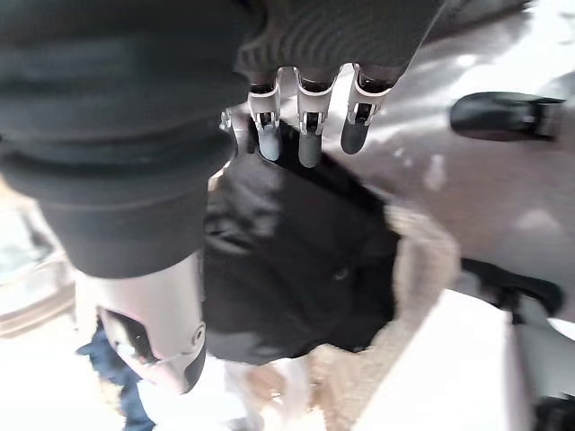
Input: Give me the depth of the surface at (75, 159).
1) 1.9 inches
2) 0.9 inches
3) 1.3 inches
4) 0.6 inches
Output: 1
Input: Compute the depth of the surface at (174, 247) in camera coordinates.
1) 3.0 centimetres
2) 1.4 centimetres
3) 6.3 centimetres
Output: 3
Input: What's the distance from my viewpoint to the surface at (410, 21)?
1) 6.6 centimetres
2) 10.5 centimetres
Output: 1
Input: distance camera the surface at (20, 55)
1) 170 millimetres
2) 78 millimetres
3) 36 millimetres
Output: 3
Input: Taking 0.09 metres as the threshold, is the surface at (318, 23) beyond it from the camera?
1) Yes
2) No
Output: 2
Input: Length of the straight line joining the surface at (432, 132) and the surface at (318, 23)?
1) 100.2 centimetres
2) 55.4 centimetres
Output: 2
